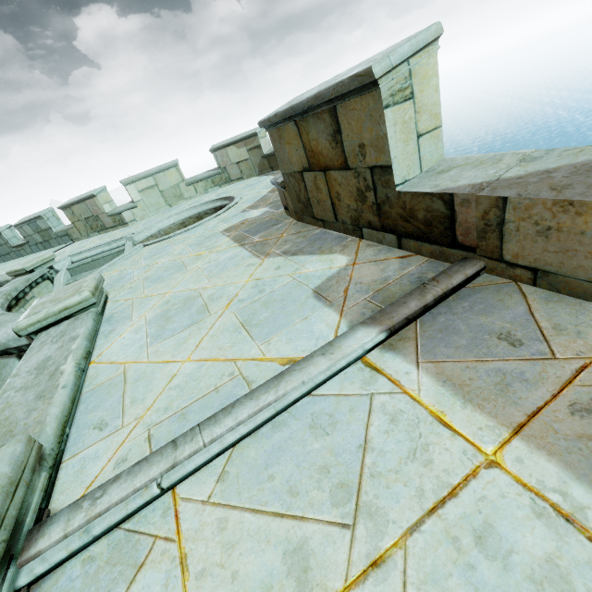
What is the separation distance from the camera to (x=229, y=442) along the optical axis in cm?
155

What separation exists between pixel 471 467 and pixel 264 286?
2338mm

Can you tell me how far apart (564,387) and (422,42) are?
93.5 inches

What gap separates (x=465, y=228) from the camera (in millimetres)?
2084

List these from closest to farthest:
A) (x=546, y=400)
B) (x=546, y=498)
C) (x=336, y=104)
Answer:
(x=546, y=498), (x=546, y=400), (x=336, y=104)

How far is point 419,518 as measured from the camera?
1076 mm

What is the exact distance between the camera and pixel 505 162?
6.67ft

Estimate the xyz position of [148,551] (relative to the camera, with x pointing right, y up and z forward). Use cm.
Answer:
(-64, -111, 128)

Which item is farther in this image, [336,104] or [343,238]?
[343,238]

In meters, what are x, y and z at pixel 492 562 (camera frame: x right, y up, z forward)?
(0.62, -0.84, 0.93)

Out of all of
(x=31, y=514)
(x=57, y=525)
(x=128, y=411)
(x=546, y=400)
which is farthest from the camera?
(x=128, y=411)

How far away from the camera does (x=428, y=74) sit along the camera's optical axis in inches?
89.0

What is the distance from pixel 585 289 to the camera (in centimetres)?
161

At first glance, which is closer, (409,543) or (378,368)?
(409,543)

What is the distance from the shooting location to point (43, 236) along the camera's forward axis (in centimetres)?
1316

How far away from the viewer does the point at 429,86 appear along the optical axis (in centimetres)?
230

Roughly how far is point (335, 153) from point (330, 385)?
2325 millimetres

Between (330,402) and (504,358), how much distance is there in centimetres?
92

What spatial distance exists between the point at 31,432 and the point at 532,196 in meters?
3.44

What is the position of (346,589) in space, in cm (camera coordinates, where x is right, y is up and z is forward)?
(17, -97, 98)

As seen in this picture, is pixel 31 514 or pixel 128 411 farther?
pixel 128 411

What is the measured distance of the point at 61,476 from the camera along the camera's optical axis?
5.91 ft

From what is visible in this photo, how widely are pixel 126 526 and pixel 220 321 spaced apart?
63.9 inches
